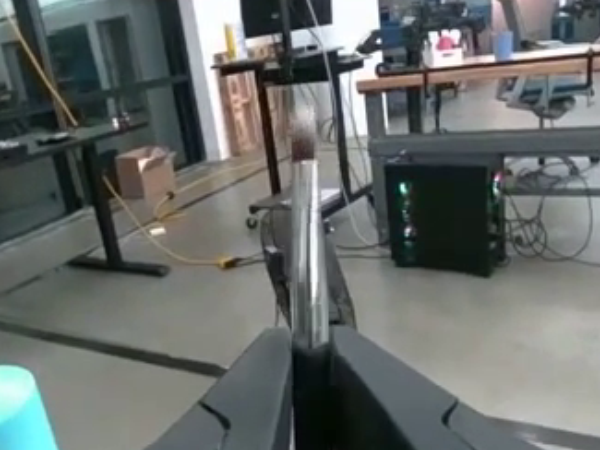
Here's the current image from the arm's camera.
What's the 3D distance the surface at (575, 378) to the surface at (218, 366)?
113 cm
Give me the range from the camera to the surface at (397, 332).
217 cm
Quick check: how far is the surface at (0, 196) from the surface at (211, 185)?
150 cm
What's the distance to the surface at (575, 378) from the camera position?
178 cm
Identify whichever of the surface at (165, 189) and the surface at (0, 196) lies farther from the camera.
The surface at (165, 189)
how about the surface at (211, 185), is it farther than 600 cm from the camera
Nope
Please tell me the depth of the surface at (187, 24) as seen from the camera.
489 cm
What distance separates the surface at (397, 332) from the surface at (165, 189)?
275 cm
